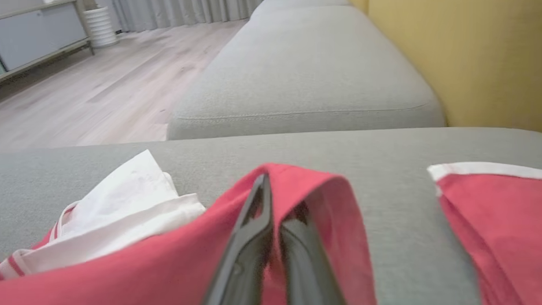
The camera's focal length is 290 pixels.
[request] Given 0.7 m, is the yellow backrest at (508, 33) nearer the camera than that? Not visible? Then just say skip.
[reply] Yes
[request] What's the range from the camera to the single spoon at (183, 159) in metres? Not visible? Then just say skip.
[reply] skip
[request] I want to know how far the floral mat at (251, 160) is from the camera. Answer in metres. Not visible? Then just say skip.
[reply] skip
